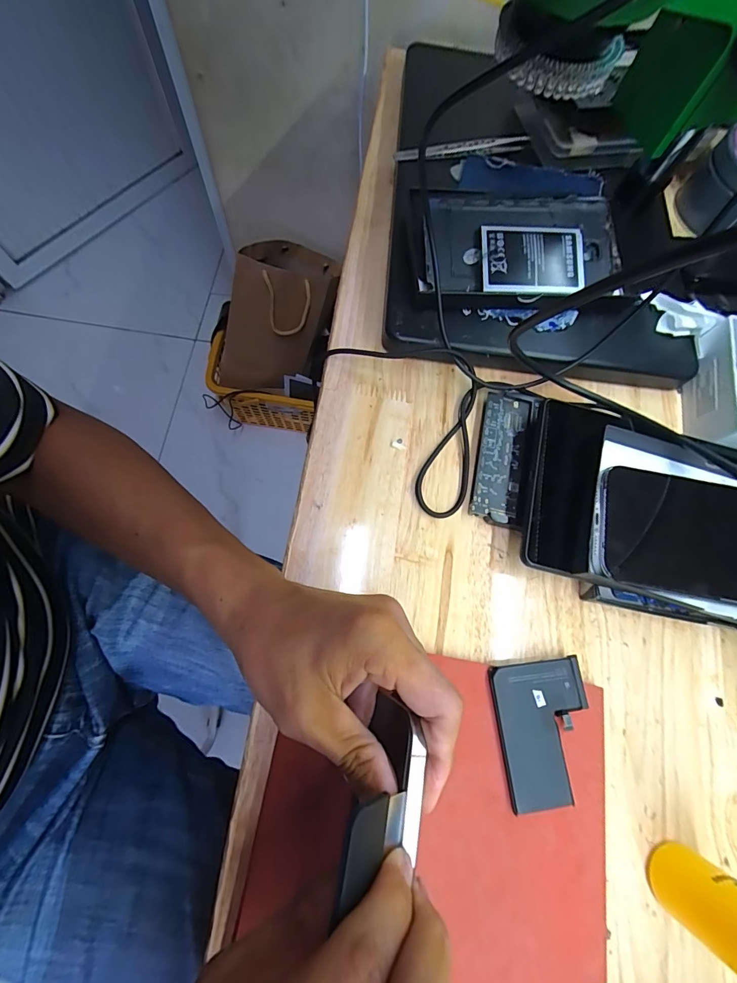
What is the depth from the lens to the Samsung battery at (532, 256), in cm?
29.5
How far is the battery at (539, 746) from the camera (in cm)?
23.3
